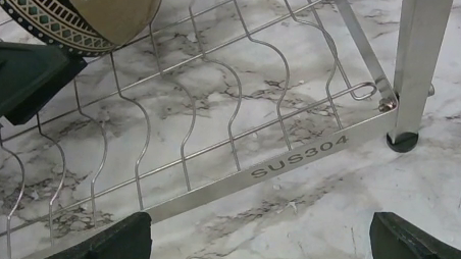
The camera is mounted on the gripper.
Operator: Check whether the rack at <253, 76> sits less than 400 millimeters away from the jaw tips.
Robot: Yep
